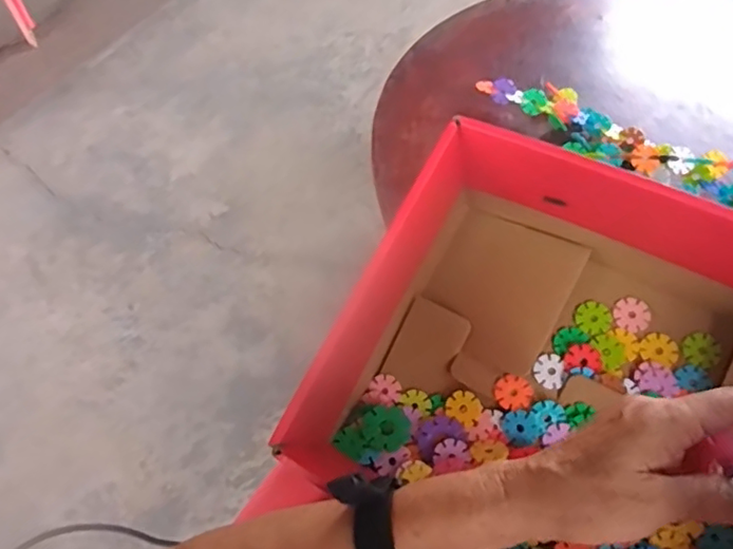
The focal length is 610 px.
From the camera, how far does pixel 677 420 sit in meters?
0.283

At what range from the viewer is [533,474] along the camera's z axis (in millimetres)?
298

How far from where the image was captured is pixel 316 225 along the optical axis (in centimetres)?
130.5

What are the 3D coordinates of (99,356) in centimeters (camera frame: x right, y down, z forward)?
(-49.2, 15.1, 111.9)

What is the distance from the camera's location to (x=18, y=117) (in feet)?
4.636

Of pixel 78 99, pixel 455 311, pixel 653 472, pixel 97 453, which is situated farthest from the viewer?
pixel 78 99

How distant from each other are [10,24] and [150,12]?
0.359 m

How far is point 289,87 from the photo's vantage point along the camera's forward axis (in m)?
1.593

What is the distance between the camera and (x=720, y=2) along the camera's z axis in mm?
1025

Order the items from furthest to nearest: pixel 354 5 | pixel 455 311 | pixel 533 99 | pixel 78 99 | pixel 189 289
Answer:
pixel 354 5 > pixel 78 99 > pixel 189 289 > pixel 533 99 > pixel 455 311

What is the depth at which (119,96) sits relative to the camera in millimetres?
1503

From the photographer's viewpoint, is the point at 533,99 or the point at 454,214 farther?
the point at 533,99

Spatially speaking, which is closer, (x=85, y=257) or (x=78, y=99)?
(x=85, y=257)

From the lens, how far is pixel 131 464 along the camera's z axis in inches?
39.10

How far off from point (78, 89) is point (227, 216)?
22.29 inches

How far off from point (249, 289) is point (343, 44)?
802mm

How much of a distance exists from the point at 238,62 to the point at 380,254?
1.370 m

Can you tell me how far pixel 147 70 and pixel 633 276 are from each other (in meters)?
1.392

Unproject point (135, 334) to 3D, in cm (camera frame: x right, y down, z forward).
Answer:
(-43.6, 11.3, 114.8)

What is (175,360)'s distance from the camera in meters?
1.138

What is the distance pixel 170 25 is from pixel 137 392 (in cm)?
109.2

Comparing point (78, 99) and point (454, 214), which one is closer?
point (454, 214)

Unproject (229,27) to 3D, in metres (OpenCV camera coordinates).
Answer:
(-0.381, -0.688, 1.694)
